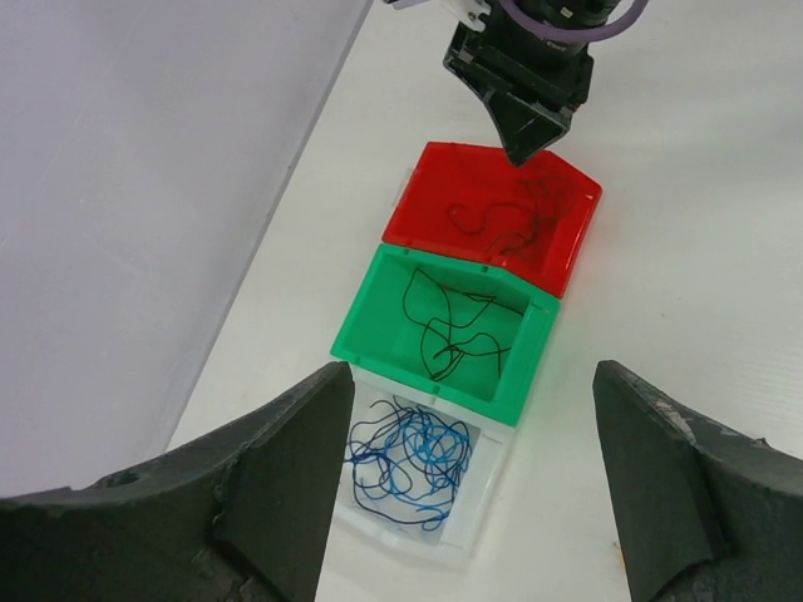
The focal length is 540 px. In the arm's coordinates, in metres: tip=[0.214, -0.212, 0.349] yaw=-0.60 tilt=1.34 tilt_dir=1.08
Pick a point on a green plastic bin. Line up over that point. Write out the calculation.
Green plastic bin: at (468, 363)
Where the gripper would land: (653, 488)
Offset right in the picture ~ -0.158 m
Offset up in the picture ~ 0.123 m
Picture right, in the arm's axes = (cos(yaw), sin(yaw)) = (cos(-0.60), sin(-0.60)) = (0.825, -0.565)
Picture up, in the arm's axes = (-sin(yaw), cos(yaw)) = (0.565, 0.825)
Move = offset right * picture right + offset up * picture up = -0.158 * (0.825, -0.565) + 0.123 * (0.565, 0.825) = (-0.061, 0.191) m
Target = tip + move = (0.214, -0.212) + (-0.061, 0.191) = (0.153, -0.021) m
Length of the move = sqrt((-0.061)**2 + 0.191**2) = 0.201 m
Lined up to begin with (within 0.02 m)? 0.201 >= 0.02, so no
